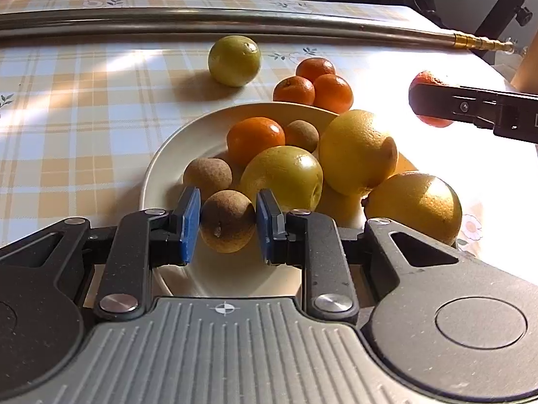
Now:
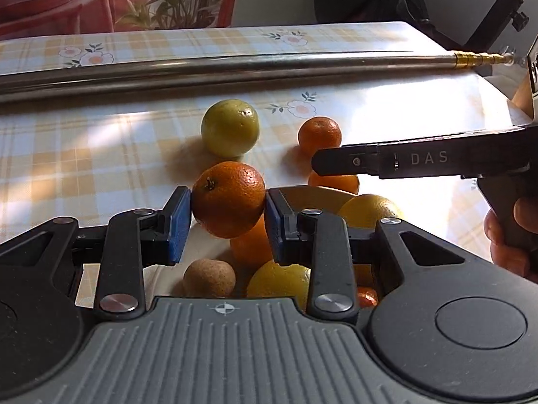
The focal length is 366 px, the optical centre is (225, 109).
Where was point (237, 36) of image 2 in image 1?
[247, 2]
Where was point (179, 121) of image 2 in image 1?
[188, 58]
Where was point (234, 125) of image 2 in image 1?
[237, 53]
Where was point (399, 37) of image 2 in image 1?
[401, 18]
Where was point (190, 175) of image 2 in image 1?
[195, 98]
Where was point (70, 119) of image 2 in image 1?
[90, 51]
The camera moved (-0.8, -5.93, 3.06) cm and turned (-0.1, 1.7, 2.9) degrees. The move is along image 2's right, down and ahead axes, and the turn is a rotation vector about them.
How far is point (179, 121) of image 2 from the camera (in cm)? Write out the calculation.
In image 1: (188, 58)
Lens distortion: small
Without the rotation = (188, 58) rotated by (0.1, -1.7, -2.9) degrees = (174, 59)
Parallax in y = 59 - 121 = -62 px
Pixels from centre = 59 - 109 = -50 px
Depth = (focal length * move down - pixels from centre * move ahead) / parallax = (366 * (-5.93) - (-50) * 3.06) / (-62) = (-2170.38 - (-153)) / (-62) = -2017.38 / (-62) = 32.5 cm
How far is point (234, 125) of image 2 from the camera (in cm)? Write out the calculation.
In image 1: (237, 53)
Lens distortion: small
Without the rotation = (237, 53) rotated by (0.1, -1.7, -2.9) degrees = (223, 52)
Parallax in y = 52 - 125 = -73 px
Pixels from centre = 52 - 109 = -57 px
Depth = (focal length * move down - pixels from centre * move ahead) / parallax = (366 * (-5.93) - (-57) * 3.06) / (-73) = (-2170.38 - (-174.42)) / (-73) = -1995.96 / (-73) = 27.3 cm
